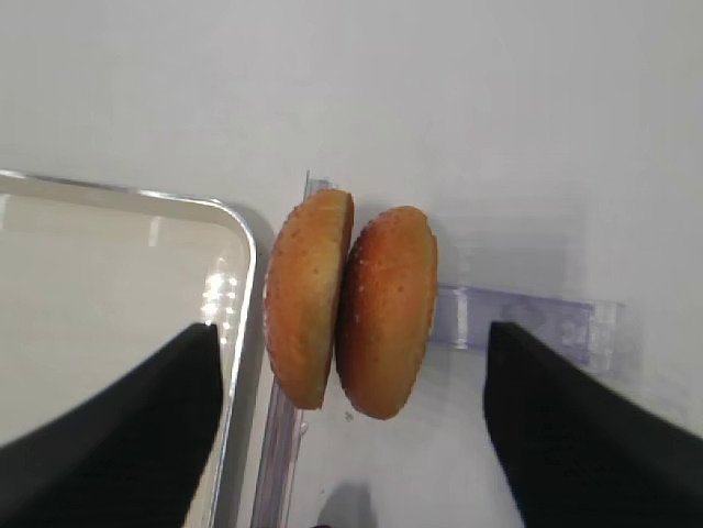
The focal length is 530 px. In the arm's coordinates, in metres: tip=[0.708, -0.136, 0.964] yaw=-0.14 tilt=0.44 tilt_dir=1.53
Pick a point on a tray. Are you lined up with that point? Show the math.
Tray: at (111, 268)
Where the gripper would land: (362, 323)
Gap right in the picture ≈ -0.144 m
Gap up in the picture ≈ 0.022 m
Picture right, in the arm's axes = (cos(yaw), sin(yaw)) = (cos(-0.14), sin(-0.14)) = (0.990, -0.140)
Picture up, in the arm's axes = (-sin(yaw), cos(yaw)) = (0.140, 0.990)
Move = gap right × picture right + gap up × picture up = -0.144 × (0.990, -0.140) + 0.022 × (0.140, 0.990) = (-0.139, 0.042) m
Goal = tip + move = (0.708, -0.136) + (-0.139, 0.042) = (0.569, -0.094) m
Length of the move = √((-0.139)² + 0.042²) = 0.145 m
Lined up (within 0.02 m)? 0.145 ≥ 0.02, so no
